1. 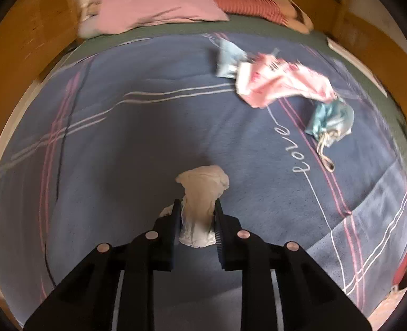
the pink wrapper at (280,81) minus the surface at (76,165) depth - 2.4 cm
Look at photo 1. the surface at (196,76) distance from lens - 21.0 cm
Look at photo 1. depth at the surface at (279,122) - 17.8 cm
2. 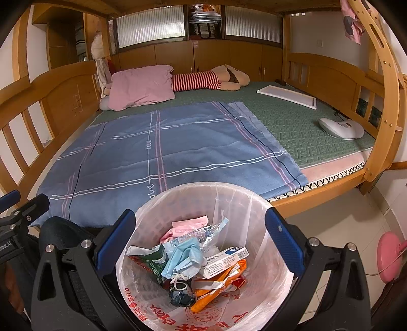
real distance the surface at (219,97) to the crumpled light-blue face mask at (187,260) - 99.4 cm
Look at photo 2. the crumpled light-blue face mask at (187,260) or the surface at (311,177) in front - the crumpled light-blue face mask at (187,260)
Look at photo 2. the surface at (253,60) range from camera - 134.7 cm
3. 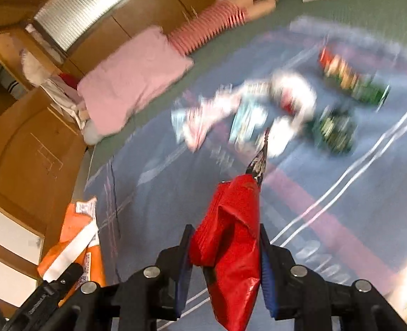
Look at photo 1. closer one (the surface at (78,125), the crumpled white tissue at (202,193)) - the crumpled white tissue at (202,193)
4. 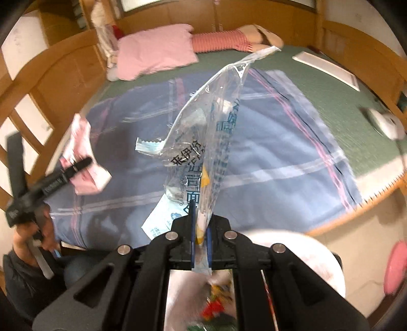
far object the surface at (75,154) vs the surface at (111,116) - the surface at (111,116)
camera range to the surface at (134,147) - 39.7 cm
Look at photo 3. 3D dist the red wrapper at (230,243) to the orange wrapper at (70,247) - 21.4 cm
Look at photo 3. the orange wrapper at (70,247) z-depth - 21.0 cm
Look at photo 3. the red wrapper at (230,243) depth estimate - 9.8 cm
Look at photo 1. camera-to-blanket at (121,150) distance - 14.9 cm
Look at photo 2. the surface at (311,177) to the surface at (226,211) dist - 31.3 cm
